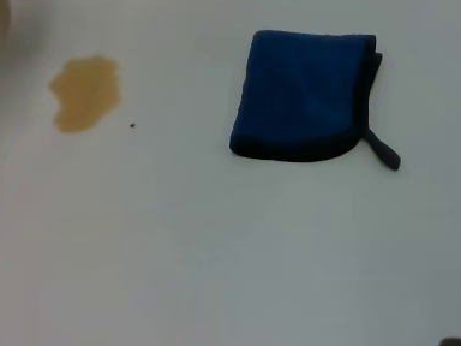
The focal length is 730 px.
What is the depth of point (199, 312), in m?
0.50
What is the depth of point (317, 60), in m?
0.60
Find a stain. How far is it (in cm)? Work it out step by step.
Pixel: (85, 87)
Edge pixels: (58, 98), (117, 89)
Apparent size = sqrt((117 - 58)^2 + (98 - 89)^2) = 60 px
Physical size: about 4.8 cm
Distance = focal length * physical size / apparent size = 730 * 4.8 / 60 = 58.4 cm
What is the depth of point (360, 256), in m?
0.52
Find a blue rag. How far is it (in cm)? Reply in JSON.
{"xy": [307, 87], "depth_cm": 59.0}
